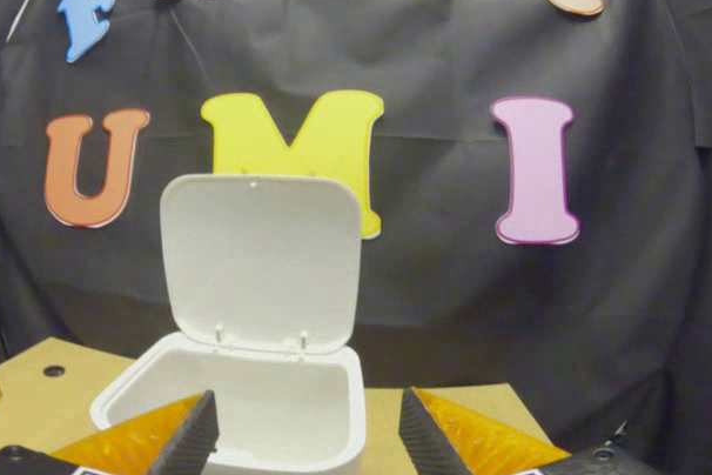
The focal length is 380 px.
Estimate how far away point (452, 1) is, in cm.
58.5
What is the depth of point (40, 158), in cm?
75.0
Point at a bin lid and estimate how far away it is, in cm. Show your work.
Pixel: (259, 228)
Endpoints: (164, 259), (360, 266)
Size in pixels = sqrt((360 - 164)^2 + (266 - 259)^2) = 196 px
Physical size: about 19.1 cm
Distance from the camera = focal length * physical size / size in pixels = 380 * 19.1 / 196 = 37.0 cm
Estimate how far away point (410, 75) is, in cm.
63.1
